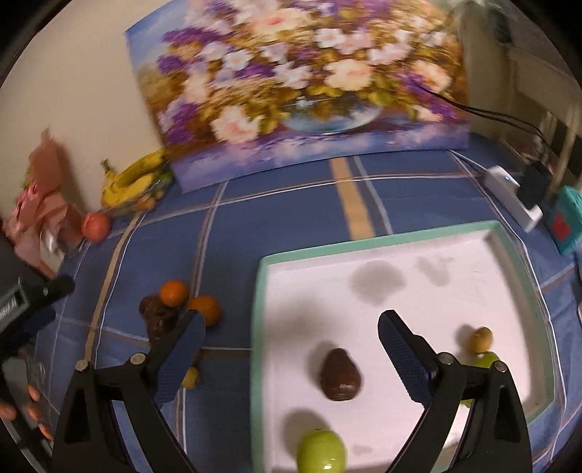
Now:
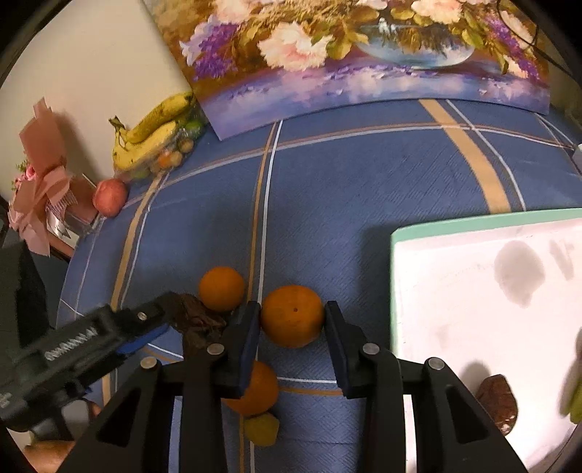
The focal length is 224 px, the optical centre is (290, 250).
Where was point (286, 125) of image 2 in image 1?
[229, 185]
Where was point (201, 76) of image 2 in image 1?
[172, 142]
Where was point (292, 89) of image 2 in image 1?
[234, 157]
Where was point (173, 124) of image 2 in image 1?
[150, 176]
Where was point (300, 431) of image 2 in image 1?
[214, 383]
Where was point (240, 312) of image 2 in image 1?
[185, 307]
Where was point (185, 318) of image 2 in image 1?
[149, 312]
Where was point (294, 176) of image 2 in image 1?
[225, 224]
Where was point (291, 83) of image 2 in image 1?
[234, 152]
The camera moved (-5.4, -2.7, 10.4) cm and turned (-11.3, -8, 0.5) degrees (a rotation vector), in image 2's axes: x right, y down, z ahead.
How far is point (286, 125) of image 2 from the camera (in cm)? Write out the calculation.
In image 1: (229, 185)
Lens distortion: too large to triangulate
Estimated depth ≈ 26.0 cm
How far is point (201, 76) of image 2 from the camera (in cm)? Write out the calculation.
In image 1: (172, 142)
Lens distortion: too large to triangulate
Estimated depth ≈ 21.9 cm
